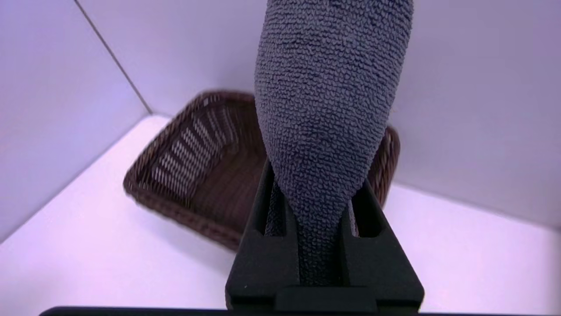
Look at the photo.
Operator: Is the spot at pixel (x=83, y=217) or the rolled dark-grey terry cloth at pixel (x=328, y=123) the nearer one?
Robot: the rolled dark-grey terry cloth at pixel (x=328, y=123)
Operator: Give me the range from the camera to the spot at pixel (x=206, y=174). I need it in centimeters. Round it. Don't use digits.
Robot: forty-five centimetres
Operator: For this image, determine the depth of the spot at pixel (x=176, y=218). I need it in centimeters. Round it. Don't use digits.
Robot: thirty centimetres
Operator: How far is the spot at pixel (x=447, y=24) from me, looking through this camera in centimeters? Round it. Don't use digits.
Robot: twenty-three centimetres
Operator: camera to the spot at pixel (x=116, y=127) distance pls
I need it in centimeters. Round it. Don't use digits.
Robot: fifty-six centimetres
